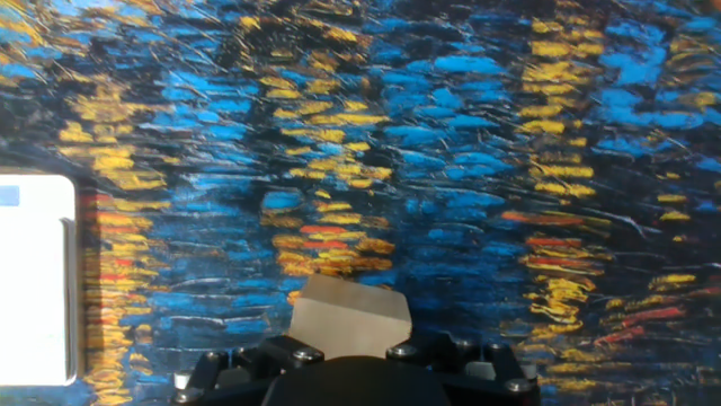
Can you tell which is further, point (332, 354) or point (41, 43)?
point (41, 43)

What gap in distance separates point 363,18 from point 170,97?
12.4 cm

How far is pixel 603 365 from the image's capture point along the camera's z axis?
310 millimetres

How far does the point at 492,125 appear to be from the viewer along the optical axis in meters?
0.301

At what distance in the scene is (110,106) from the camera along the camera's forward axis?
303 millimetres

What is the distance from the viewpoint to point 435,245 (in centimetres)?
30.7

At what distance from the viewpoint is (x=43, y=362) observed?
303 mm

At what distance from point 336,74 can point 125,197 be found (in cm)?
14.7

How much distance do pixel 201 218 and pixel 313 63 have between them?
0.115 meters

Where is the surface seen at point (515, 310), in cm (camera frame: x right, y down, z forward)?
(9.2, 6.8, 30.9)

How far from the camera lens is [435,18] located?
0.298m

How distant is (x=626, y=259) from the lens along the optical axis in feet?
1.003

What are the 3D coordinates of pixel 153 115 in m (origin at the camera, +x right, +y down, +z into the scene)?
(-0.125, -0.049, 0.304)

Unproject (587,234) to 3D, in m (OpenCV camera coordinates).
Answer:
(0.134, 0.021, 0.305)

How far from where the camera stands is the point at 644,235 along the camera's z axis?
30.5 centimetres

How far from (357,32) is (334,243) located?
126mm

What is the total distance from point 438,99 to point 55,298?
25.4 cm

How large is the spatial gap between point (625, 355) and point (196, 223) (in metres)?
0.271

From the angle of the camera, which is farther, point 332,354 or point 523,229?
point 523,229

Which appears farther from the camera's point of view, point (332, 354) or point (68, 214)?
point (68, 214)

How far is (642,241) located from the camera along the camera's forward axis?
305mm
